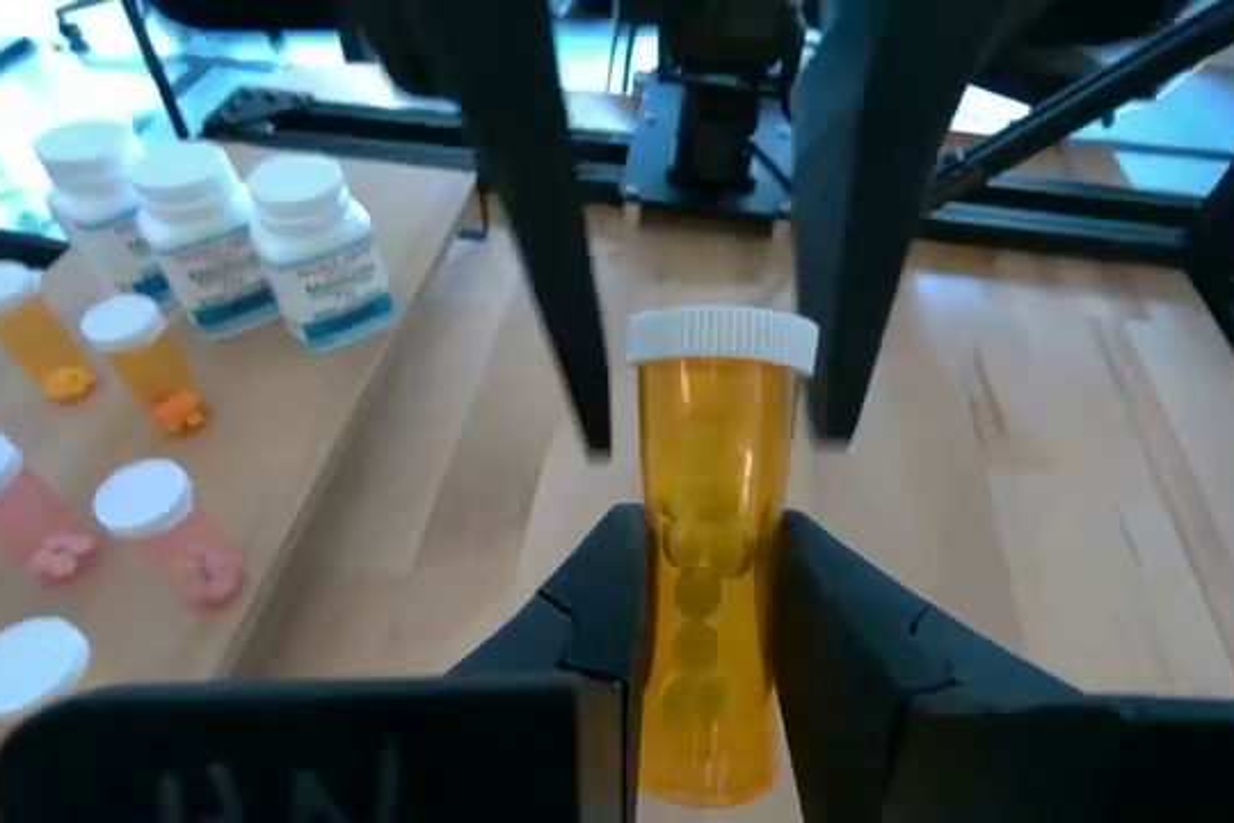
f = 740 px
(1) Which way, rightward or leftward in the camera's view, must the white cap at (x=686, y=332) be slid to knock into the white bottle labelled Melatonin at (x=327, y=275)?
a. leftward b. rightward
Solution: a
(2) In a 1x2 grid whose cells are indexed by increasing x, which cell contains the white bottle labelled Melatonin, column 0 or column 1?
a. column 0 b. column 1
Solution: a
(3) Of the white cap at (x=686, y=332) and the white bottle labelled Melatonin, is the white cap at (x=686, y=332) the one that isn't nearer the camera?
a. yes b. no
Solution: b
